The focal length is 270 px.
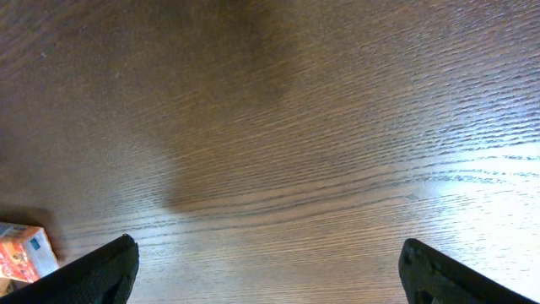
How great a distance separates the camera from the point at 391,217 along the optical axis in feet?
0.581

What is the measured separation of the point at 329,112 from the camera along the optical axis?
15.9 cm

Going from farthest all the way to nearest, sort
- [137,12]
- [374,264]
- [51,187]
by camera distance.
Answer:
[51,187]
[374,264]
[137,12]

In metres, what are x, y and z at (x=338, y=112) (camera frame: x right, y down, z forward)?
(0.041, -0.022, 0.158)

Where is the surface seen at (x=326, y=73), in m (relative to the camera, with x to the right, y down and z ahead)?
(0.033, -0.042, 0.151)

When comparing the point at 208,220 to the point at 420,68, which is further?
the point at 208,220

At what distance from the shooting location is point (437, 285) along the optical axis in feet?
0.245

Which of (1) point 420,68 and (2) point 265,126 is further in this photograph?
(2) point 265,126

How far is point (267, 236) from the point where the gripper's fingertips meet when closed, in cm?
11.7

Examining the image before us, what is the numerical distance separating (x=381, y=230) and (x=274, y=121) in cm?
10.2

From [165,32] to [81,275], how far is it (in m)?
0.140

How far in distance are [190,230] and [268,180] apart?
8.7 centimetres

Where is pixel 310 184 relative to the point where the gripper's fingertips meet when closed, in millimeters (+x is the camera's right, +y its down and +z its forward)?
(28, -13, 86)

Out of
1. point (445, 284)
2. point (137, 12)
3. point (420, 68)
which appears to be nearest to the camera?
point (445, 284)

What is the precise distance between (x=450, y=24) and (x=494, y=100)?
44 mm

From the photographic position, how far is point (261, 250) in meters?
0.215

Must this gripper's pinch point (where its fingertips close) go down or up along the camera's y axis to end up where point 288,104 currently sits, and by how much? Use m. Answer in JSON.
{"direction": "up", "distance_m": 0.062}

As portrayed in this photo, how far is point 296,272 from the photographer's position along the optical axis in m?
0.216

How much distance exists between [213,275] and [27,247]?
180 millimetres

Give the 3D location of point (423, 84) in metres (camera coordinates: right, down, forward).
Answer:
(0.081, -0.035, 0.142)

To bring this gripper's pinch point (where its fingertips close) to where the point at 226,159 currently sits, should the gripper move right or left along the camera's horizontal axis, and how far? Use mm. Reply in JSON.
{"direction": "left", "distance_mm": 28}

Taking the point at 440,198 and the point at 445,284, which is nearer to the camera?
the point at 445,284

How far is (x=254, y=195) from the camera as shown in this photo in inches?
7.69

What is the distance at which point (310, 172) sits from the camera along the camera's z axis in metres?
0.178

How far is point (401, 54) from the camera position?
13.8cm

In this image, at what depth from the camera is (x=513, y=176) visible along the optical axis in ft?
0.490

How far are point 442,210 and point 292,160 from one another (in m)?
0.097
